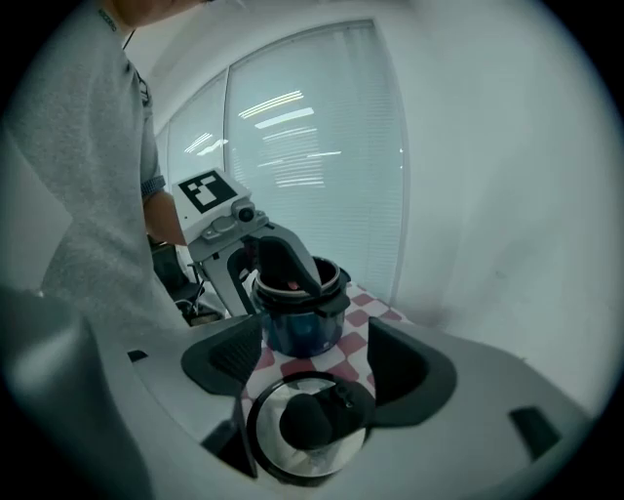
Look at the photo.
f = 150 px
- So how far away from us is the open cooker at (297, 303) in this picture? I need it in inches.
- ~10.9 in
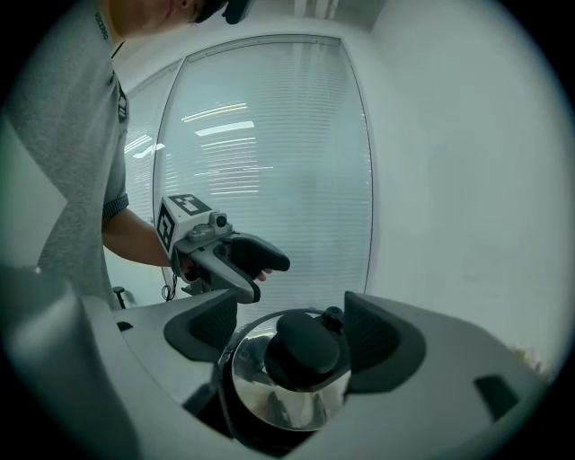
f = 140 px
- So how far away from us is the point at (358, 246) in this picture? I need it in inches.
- ~21.5 in
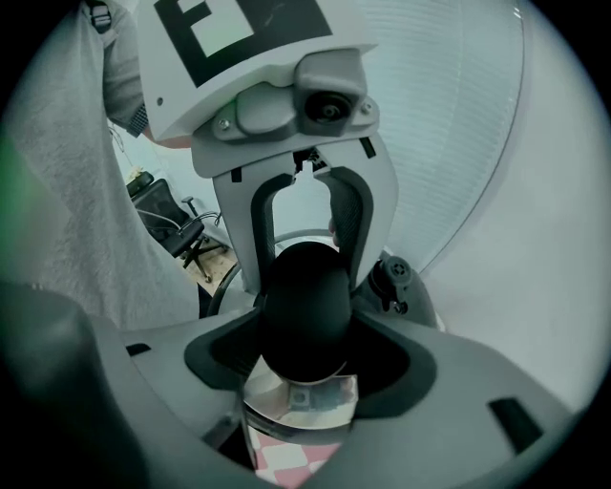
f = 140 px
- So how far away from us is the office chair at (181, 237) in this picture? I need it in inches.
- ~44.7 in
